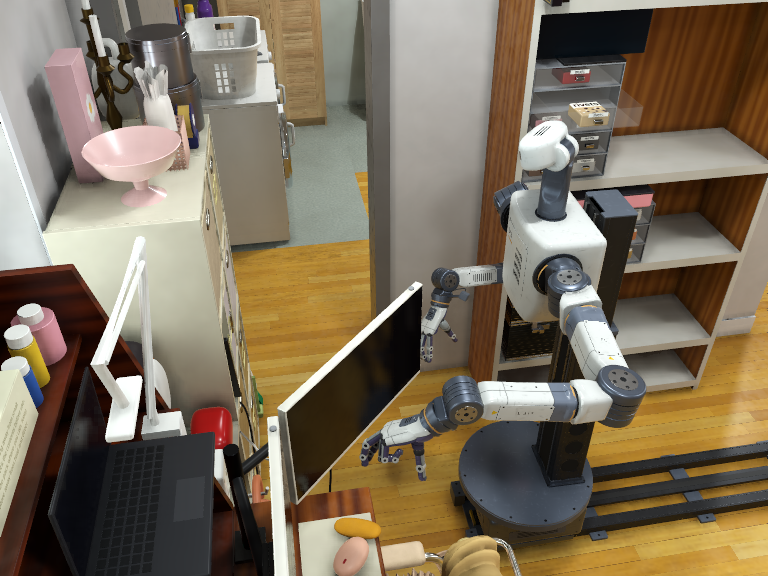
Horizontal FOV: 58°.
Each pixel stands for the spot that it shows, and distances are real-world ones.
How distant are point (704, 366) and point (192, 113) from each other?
7.630 ft

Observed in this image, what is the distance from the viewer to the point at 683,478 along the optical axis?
104.26 inches

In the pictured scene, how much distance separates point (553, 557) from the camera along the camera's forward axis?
2415 mm

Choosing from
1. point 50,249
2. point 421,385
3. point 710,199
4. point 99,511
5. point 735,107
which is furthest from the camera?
point 421,385

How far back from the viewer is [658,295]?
10.233 feet

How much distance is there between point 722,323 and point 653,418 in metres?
0.706

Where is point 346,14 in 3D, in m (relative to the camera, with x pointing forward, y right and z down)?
(5.296, -0.284, -2.073)

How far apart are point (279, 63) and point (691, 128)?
3222 mm

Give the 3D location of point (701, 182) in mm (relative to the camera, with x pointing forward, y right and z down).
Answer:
(2797, 1271, -422)

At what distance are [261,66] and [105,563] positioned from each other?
3.315 meters

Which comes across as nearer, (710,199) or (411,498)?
(411,498)

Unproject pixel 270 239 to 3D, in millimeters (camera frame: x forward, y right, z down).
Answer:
(4019, -653, -279)

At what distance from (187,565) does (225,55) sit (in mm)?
2805

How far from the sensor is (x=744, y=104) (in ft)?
8.297

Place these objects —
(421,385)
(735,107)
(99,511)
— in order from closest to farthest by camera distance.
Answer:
(99,511), (735,107), (421,385)

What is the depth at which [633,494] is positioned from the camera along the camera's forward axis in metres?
2.589

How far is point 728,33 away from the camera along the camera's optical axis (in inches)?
96.06

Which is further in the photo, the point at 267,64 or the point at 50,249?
the point at 267,64

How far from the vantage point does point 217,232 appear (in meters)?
2.032

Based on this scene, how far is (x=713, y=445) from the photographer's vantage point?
2.810 meters

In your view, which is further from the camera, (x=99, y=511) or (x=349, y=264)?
(x=349, y=264)

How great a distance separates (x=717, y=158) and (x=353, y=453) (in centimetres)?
174.0

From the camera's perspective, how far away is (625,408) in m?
1.346
